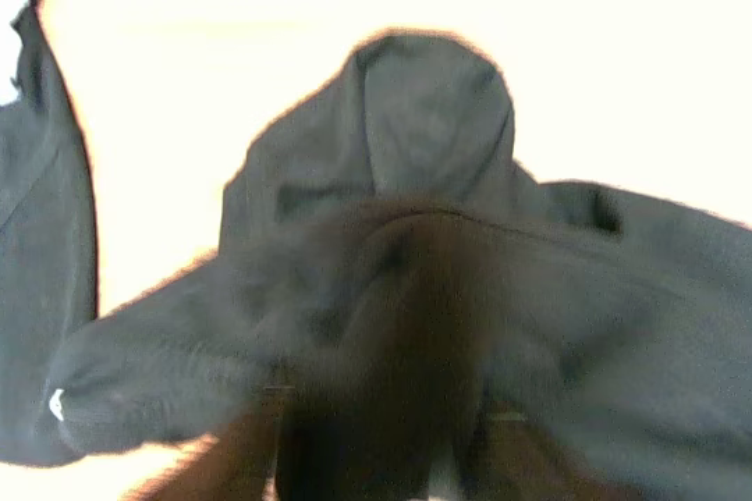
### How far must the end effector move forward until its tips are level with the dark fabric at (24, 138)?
18.5 cm

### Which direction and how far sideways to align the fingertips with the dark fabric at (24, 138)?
left by 20.5 cm

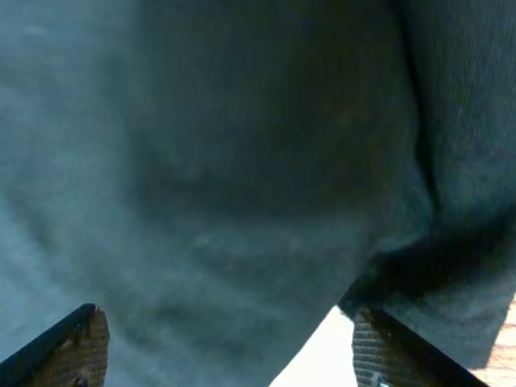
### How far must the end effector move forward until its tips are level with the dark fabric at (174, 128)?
4.2 cm

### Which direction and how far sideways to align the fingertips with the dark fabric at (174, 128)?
left by 1.5 cm

